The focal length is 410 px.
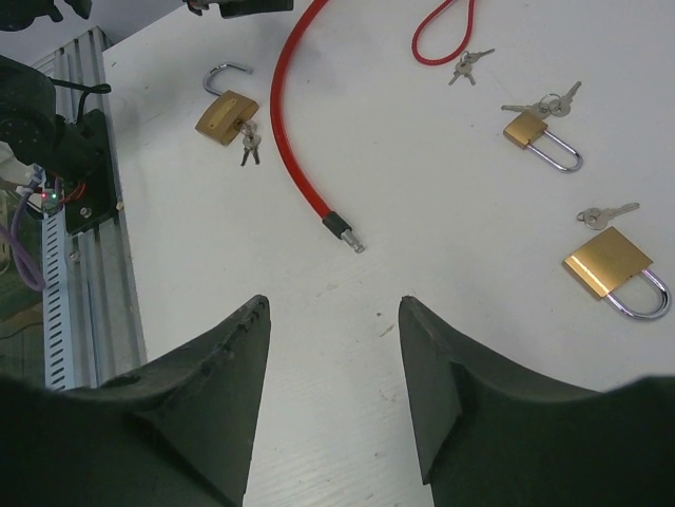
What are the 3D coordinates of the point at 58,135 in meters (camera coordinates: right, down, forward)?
(-0.335, -0.144, 0.484)

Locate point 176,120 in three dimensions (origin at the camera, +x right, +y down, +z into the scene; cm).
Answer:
(-21.4, -17.9, 53.9)

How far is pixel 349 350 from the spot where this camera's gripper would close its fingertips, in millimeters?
217

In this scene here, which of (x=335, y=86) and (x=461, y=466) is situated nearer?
(x=461, y=466)

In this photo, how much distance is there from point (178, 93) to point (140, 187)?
0.148 m

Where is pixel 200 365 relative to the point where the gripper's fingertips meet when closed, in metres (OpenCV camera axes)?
(-0.027, 0.005, -0.066)

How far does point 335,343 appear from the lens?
36.3cm

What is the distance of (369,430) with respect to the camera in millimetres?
328

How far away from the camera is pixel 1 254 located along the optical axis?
1.747 ft

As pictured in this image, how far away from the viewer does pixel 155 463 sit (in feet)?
0.199

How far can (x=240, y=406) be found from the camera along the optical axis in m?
0.103

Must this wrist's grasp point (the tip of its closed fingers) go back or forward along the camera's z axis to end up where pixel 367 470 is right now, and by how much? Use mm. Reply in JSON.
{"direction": "forward", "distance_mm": 168}

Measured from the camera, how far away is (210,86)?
21.45 inches

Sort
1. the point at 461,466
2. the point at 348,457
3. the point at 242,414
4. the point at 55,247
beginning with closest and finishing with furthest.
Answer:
1. the point at 461,466
2. the point at 242,414
3. the point at 348,457
4. the point at 55,247

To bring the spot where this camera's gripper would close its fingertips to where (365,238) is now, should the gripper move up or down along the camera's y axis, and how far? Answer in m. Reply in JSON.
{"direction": "up", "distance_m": 0.035}

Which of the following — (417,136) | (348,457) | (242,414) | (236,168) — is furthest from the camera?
(236,168)

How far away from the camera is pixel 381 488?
12.19 inches

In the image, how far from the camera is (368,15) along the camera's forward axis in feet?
1.678

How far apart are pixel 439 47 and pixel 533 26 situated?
98mm

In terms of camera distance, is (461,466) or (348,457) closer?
(461,466)

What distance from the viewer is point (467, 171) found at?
39.0cm

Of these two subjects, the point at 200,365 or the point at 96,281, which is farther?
the point at 96,281

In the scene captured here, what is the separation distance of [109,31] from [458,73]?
62.5 centimetres

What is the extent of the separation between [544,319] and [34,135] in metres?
0.548

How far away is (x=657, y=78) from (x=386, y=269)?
30.3 centimetres

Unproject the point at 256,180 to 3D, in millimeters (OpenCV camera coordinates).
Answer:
(-92, -85, 460)

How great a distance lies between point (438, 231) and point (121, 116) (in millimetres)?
480
